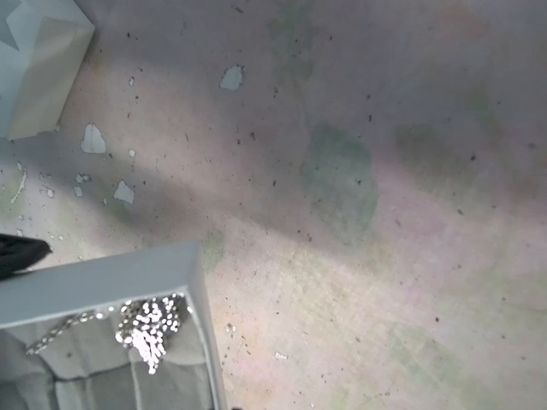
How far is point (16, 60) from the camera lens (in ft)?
0.507

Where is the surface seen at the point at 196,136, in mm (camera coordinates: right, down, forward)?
(-40, -32, 172)

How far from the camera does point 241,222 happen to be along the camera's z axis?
0.575 ft

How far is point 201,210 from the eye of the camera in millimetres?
182

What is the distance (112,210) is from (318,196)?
0.429 feet

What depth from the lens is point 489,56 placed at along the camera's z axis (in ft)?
0.423

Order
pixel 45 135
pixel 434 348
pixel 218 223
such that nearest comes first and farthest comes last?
pixel 434 348
pixel 218 223
pixel 45 135

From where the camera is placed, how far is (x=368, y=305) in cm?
16.4

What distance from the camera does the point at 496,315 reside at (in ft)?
0.483

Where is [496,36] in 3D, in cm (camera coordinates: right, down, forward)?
(7.0, -5.0, 12.7)

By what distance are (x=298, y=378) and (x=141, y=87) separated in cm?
17.0

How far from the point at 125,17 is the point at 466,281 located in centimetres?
19.2

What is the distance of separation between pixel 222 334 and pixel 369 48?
0.508 feet

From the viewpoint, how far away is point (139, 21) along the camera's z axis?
0.547ft

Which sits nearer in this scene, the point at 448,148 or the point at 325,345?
the point at 448,148

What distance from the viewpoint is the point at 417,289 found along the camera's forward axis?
0.508 feet

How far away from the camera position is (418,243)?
15.0 cm

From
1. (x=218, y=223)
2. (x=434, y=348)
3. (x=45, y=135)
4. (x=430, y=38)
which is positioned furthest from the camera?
(x=45, y=135)

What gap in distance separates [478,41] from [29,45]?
18.5cm

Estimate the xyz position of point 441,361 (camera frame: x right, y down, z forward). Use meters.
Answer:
(0.072, 0.064, 0.159)

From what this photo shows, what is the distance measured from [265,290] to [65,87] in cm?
15.9

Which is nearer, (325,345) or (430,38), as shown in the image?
(430,38)

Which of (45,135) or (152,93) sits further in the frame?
(45,135)
